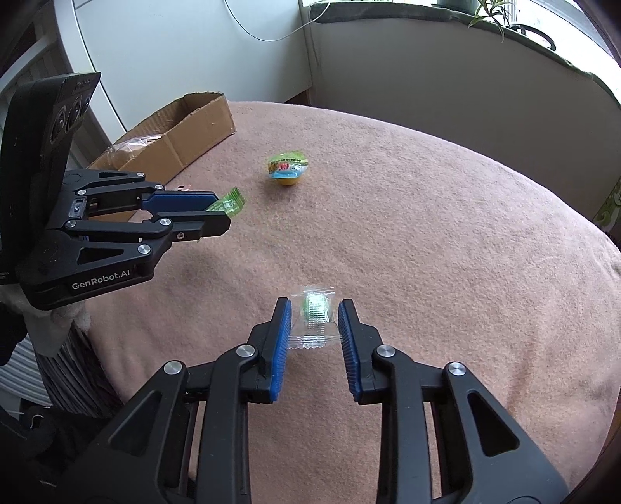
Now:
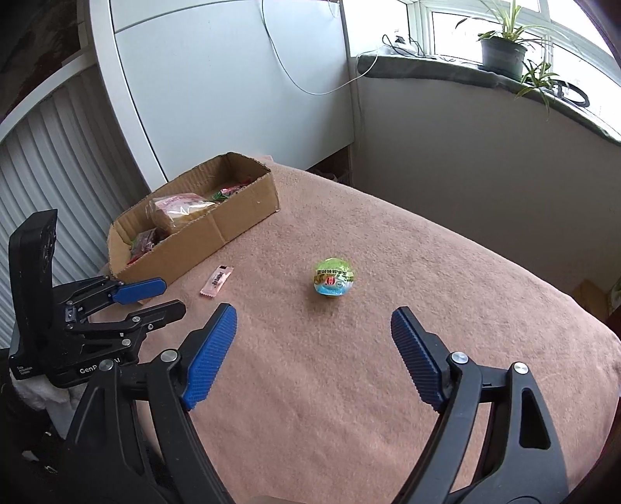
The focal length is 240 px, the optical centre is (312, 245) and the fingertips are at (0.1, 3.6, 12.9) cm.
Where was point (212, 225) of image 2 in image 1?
[168, 147]
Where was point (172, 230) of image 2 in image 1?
[131, 159]
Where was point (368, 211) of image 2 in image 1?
[322, 118]
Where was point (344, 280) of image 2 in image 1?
[299, 165]
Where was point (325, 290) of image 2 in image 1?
[279, 175]
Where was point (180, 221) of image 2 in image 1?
[139, 151]
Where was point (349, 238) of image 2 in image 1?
[304, 139]
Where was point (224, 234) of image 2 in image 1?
[182, 158]
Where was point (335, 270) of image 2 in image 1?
[288, 158]
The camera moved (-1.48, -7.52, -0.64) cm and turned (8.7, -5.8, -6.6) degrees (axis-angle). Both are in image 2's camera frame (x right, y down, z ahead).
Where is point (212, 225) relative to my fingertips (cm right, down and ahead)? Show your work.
In image 1: (168, 147)
Lens distortion: too large to triangulate
Depth by eye ≈ 27.8 cm
Right of the camera ≈ -12.4 cm
Down from the camera ≈ -2.5 cm
From the fingertips = (right, down, depth) − fingertips = (-12.4, -2.5, 27.8) − (0.1, 3.6, 12.9) = (-12.5, -6.1, 14.9) cm
Would closing now pinch that exact spot? no
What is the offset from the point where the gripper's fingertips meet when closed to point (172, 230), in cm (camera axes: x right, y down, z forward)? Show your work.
In image 1: (131, 159)
Lens distortion: too large to triangulate
Depth by eye ≈ 28.4 cm
Right of the camera ≈ -18.9 cm
Down from the camera ≈ -2.0 cm
From the fingertips = (right, down, depth) − fingertips = (-18.9, -2.0, 28.4) − (0.1, 3.6, 12.9) = (-19.0, -5.6, 15.5) cm
Would closing now pinch that exact spot? no
